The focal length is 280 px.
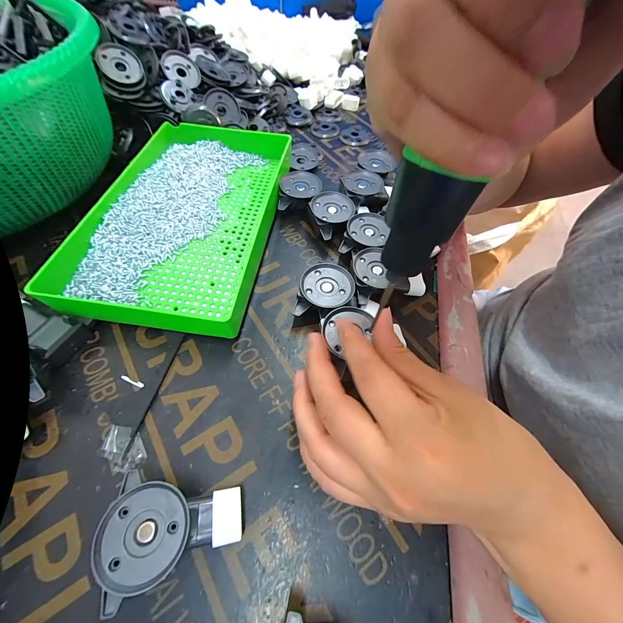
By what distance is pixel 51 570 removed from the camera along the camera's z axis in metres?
0.149

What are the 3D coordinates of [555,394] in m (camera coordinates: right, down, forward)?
(0.165, 0.056, 0.187)

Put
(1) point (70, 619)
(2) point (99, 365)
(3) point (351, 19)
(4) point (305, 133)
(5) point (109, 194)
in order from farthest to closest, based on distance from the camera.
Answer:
(3) point (351, 19), (4) point (305, 133), (5) point (109, 194), (2) point (99, 365), (1) point (70, 619)

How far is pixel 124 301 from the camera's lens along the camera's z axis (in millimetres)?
219

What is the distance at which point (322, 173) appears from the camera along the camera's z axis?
0.347 m

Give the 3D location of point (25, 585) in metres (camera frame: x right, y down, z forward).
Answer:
(-0.150, 0.144, 0.145)

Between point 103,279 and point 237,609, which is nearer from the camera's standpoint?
point 237,609

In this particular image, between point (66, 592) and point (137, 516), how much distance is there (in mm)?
57

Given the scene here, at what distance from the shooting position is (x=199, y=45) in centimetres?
37.9

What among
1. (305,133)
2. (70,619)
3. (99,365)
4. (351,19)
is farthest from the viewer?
(351,19)

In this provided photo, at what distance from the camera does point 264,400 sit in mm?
199

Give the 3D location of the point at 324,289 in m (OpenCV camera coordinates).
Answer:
(0.010, -0.018, 0.222)

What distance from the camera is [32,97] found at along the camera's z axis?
20.2 cm

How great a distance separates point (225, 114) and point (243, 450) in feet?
1.245

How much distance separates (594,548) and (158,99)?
1.669ft

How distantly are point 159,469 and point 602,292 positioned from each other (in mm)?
306

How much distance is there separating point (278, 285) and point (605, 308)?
23.1cm

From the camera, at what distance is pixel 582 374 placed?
18.7cm

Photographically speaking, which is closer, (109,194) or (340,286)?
(340,286)

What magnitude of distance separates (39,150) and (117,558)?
0.292 meters

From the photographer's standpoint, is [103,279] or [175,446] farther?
[103,279]

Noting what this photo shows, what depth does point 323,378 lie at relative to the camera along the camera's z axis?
0.493ft

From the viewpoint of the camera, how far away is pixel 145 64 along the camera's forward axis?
326 mm
